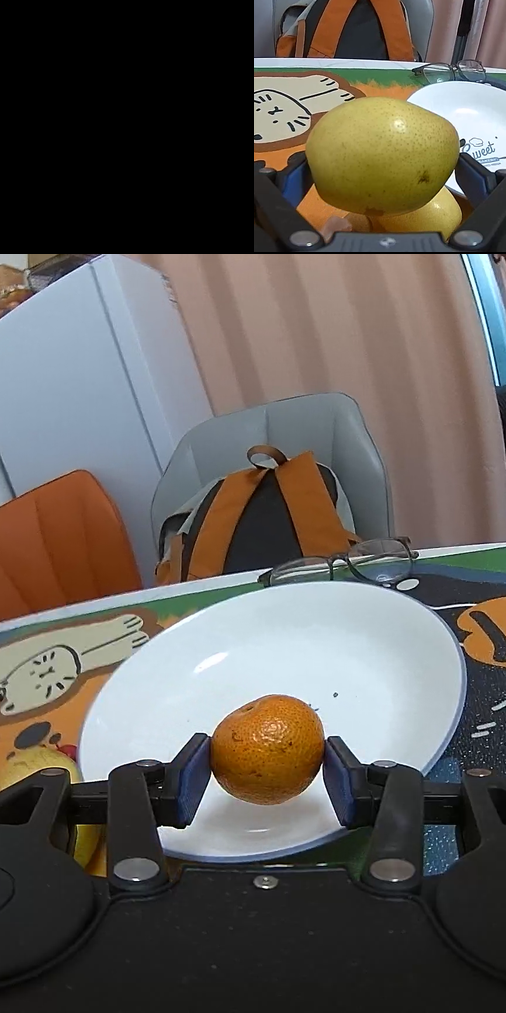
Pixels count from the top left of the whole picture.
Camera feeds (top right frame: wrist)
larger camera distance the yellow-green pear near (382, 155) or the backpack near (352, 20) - the backpack
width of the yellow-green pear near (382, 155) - 6.6 cm
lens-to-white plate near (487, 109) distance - 36.6 cm
